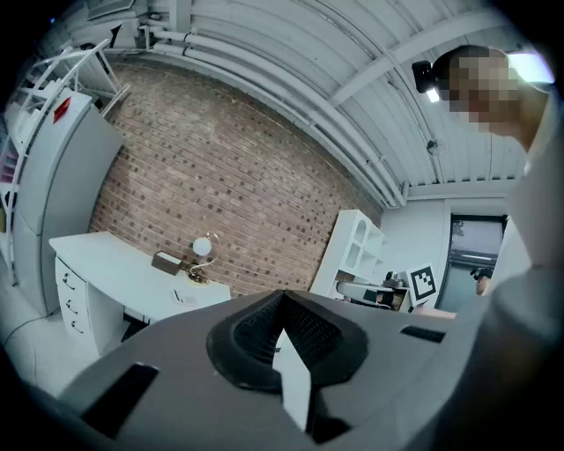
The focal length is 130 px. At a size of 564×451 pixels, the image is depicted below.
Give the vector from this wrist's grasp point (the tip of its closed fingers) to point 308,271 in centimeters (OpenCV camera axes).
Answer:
(29.1, 48.5, 132.0)

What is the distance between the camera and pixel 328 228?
5.011ft

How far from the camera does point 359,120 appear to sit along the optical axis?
1.221 meters

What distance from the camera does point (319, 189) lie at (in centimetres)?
146.2

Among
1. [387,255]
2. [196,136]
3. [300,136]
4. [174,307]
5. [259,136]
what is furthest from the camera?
[387,255]

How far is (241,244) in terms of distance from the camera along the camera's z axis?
112.2cm

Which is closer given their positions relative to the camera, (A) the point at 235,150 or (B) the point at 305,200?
(A) the point at 235,150

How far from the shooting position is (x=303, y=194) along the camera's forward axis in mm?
1371

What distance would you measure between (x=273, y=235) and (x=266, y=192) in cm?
40.8

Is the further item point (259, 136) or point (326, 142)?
point (326, 142)

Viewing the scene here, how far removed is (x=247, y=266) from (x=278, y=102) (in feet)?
5.294

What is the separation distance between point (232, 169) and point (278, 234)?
0.728 m

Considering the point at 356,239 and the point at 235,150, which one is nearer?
the point at 235,150

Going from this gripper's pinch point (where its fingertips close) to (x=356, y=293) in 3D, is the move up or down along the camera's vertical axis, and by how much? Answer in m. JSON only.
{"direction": "down", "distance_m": 0.082}

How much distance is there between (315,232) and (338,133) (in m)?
1.114

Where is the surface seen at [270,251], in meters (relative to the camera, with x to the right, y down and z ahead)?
(-0.106, 0.261, 1.236)

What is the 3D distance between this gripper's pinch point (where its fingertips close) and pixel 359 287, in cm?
19.1

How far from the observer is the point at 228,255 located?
1.077 meters

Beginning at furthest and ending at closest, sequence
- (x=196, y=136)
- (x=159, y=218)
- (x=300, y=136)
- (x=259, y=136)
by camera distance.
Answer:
(x=300, y=136), (x=259, y=136), (x=196, y=136), (x=159, y=218)

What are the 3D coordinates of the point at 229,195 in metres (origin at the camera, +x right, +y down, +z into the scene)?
(-0.443, -0.243, 1.067)

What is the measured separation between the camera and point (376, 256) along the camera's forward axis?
149.9 cm

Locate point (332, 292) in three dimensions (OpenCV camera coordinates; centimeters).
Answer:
(52.7, 71.4, 125.6)

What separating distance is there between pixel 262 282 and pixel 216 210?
773 millimetres

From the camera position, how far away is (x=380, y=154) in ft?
4.965

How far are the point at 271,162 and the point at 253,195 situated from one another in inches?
15.06

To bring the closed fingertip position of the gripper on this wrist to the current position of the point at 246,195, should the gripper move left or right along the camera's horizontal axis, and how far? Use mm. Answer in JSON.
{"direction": "left", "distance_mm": 321}

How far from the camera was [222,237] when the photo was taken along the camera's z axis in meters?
1.054
